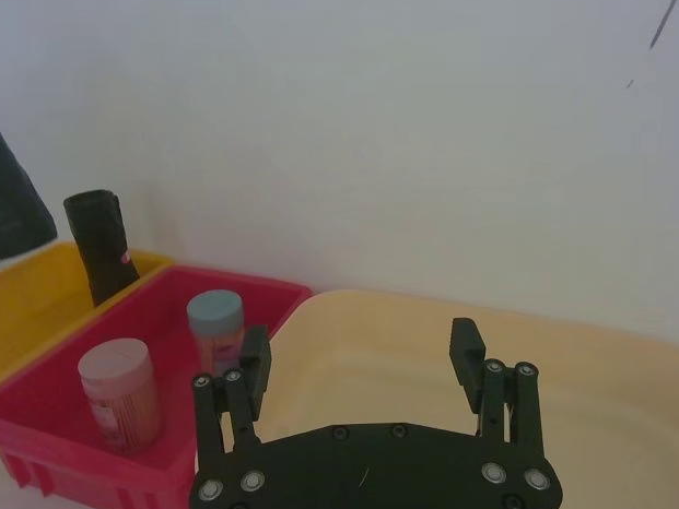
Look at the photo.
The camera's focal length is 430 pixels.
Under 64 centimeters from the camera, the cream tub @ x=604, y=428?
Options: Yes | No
Yes
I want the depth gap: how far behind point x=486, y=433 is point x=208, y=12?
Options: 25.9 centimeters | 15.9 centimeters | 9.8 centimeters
25.9 centimeters
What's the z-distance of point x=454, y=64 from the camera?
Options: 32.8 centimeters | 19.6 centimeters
32.8 centimeters
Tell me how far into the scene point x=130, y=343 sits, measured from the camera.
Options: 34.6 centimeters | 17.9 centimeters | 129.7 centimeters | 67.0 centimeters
34.6 centimeters
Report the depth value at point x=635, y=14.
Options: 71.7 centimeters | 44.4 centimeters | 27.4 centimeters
27.4 centimeters
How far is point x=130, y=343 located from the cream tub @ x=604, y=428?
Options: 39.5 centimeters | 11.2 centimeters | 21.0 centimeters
39.5 centimeters
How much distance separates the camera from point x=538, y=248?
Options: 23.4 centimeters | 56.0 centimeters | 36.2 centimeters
36.2 centimeters
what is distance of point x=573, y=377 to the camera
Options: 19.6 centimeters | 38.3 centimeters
38.3 centimeters
